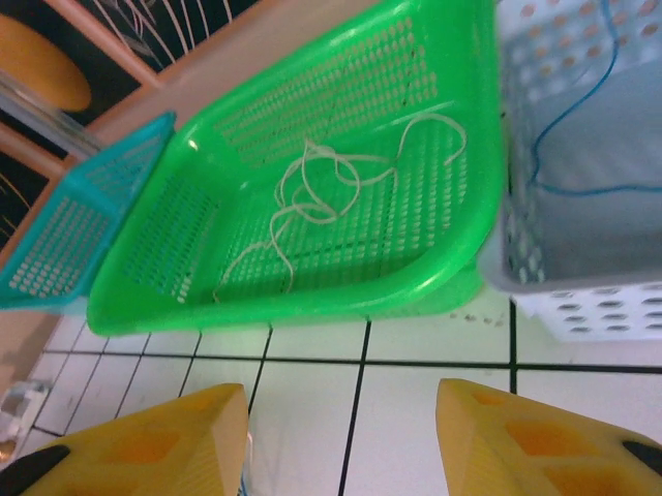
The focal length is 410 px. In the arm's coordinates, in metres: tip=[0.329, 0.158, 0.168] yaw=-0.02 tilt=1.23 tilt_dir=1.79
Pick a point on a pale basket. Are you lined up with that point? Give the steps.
Pale basket: at (579, 310)
Where the gripper would land if lowered straight down: below the picture
Error right in the picture ≈ 0.054 m
Error up in the picture ≈ 0.058 m
Picture right, in the arm's axes = (cos(yaw), sin(yaw)) = (cos(-0.02), sin(-0.02)) = (1.000, -0.020)
Picture up, in the arm's axes = (-sin(yaw), cos(yaw)) = (0.020, 1.000)
Move = error right * picture right + error up * picture up = 0.054 * (1.000, -0.020) + 0.058 * (0.020, 1.000) = (0.055, 0.057) m
New position = tip + move = (0.329, 0.158) + (0.055, 0.057) = (0.384, 0.215) m
Distance to move = sqrt(0.055^2 + 0.057^2) = 0.079 m
Lined up (within 0.02 m)? 0.079 >= 0.02, so no
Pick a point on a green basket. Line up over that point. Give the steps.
Green basket: at (414, 275)
Where the gripper would land if lowered straight down: below the picture
Error right in the picture ≈ 0.001 m
Error up in the picture ≈ 0.072 m
Picture right, in the arm's axes = (cos(yaw), sin(yaw)) = (cos(-0.02), sin(-0.02)) = (1.000, -0.020)
Picture up, in the arm's axes = (-sin(yaw), cos(yaw)) = (0.020, 1.000)
Move = error right * picture right + error up * picture up = 0.001 * (1.000, -0.020) + 0.072 * (0.020, 1.000) = (0.002, 0.072) m
New position = tip + move = (0.329, 0.158) + (0.002, 0.072) = (0.331, 0.230) m
Distance to move = sqrt(0.002^2 + 0.072^2) = 0.072 m
Lined up already (within 0.02 m)? 0.072 >= 0.02, so no
